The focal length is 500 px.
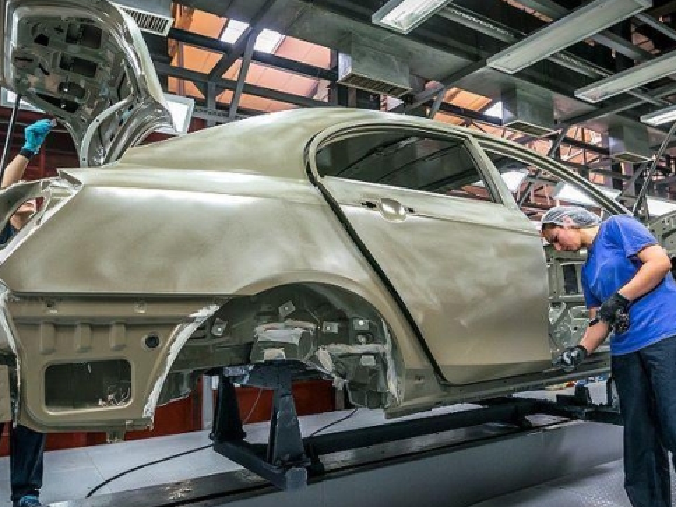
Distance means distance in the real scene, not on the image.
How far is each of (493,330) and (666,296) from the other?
764 millimetres

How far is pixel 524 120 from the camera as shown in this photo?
5483 millimetres

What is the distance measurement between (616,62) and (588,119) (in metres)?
0.72

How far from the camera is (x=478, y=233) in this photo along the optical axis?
218 cm

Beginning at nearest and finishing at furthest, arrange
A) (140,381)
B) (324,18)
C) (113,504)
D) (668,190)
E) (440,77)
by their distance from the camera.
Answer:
(140,381), (113,504), (324,18), (440,77), (668,190)

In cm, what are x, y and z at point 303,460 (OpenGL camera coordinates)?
(-14, -86, -206)

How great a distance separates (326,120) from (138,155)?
2.45ft

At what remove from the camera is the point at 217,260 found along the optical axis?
1.58 meters

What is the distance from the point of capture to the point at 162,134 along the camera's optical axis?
537 centimetres

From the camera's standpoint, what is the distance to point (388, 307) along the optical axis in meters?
1.86

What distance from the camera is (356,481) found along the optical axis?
2170 millimetres

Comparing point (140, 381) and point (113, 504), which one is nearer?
point (140, 381)

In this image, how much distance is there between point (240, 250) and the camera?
1.62 m

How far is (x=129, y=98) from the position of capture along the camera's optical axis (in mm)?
2165

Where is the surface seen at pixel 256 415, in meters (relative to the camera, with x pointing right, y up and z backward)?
(-0.88, -1.77, -5.42)

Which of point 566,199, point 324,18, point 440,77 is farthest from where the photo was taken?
point 566,199

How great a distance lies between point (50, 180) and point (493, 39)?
4.71 metres

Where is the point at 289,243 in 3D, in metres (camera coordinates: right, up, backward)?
(-0.16, 0.03, -1.71)

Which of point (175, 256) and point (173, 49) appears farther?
point (173, 49)

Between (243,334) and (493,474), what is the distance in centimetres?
169

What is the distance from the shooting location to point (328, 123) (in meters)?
2.08

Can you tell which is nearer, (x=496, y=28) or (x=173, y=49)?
(x=496, y=28)

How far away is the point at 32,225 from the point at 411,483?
189 centimetres
